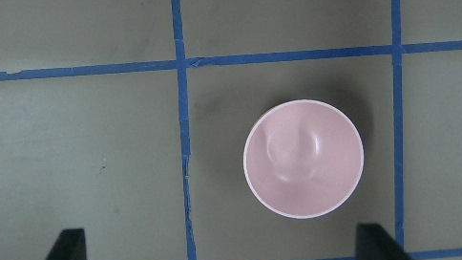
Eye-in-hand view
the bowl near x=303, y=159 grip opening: 12 cm.
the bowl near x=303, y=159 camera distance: 48 cm.
